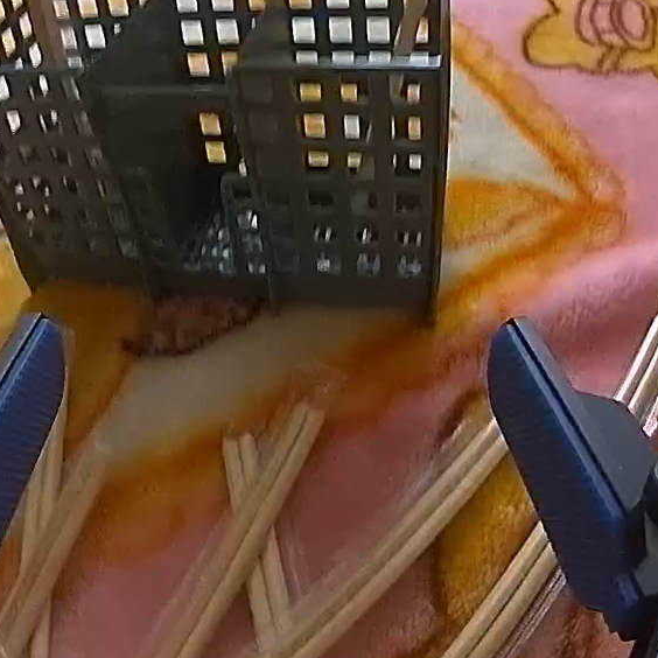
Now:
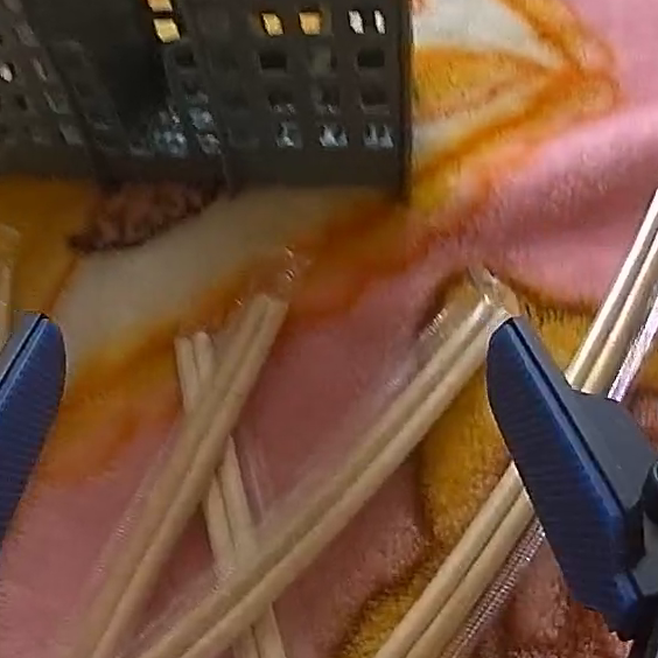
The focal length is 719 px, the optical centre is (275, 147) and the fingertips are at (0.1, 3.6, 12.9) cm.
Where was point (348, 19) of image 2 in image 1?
[389, 165]
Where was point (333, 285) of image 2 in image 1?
[364, 398]
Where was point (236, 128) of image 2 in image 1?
[282, 254]
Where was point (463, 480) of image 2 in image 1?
[475, 568]
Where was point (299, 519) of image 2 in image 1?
[332, 599]
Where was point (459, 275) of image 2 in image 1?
[476, 391]
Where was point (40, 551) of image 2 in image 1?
[96, 622]
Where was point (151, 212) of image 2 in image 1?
[199, 323]
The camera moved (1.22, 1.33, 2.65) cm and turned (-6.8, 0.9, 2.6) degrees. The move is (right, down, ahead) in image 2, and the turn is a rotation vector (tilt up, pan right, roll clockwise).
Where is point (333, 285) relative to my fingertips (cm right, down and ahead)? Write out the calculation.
Same point in image 1: (364, 398)
Lens distortion: too large to triangulate
Depth by eye ≈ 20.9 cm
Right of the camera = (x − centre x) × depth / focal length = (333 − 275) × 20.9 / 719 = 1.7 cm
Down from the camera = (y − centre y) × depth / focal length = (285 − 147) × 20.9 / 719 = 4.0 cm
From the fingertips = (right, down, depth) − fingertips = (1.7, 4.0, 20.9) − (0.1, 3.6, 12.9) = (1.6, 0.4, 8.0) cm
Would the fingertips close on that exact spot? no
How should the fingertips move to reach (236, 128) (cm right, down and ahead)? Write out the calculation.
Same point in image 1: (282, 254)
Lens distortion: small
Without the rotation = (282, 254) rotated by (6.8, -0.9, -2.6) degrees = (274, 168)
Disparity in y = 168 − 128 = 40 px
Pixels from centre = 168 − 147 = 21 px
Depth = (focal length × move down − pixels from centre × move ahead) / disparity = (719 × 1.33 − 21 × 2.65) / 40 = (956.27 − 55.65) / 40 = 900.62 / 40 = 22.5 cm
Right of the camera = (x − centre x) × depth / focal length = (236 − 275) × 22.5 / 719 = -1.2 cm
Down from the camera = (y − centre y) × depth / focal length = (128 − 147) × 22.5 / 719 = -0.6 cm
From the fingertips = (right, down, depth) − fingertips = (-1.2, -0.6, 22.5) − (0.1, 3.6, 12.9) = (-1.3, -4.2, 9.6) cm
Would the fingertips close on that exact spot? no
